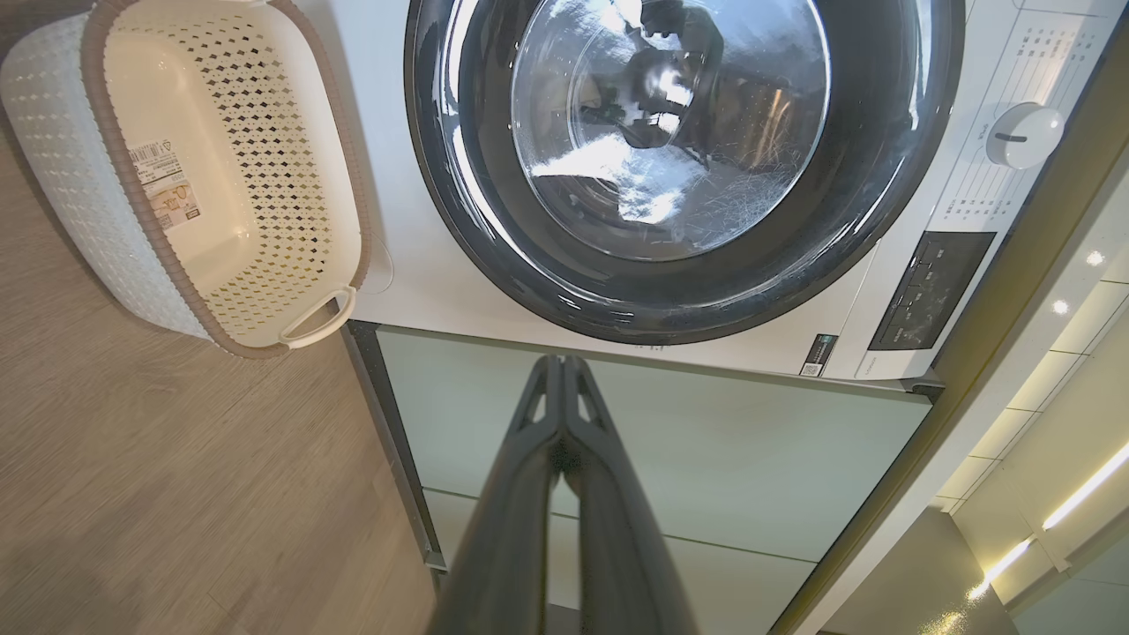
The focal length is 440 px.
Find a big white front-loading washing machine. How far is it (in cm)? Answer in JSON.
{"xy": [703, 182], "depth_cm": 45.2}
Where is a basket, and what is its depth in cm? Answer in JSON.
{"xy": [170, 93], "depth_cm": 39.6}
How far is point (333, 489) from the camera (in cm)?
72.8
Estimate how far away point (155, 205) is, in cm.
39.9
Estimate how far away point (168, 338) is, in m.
0.432
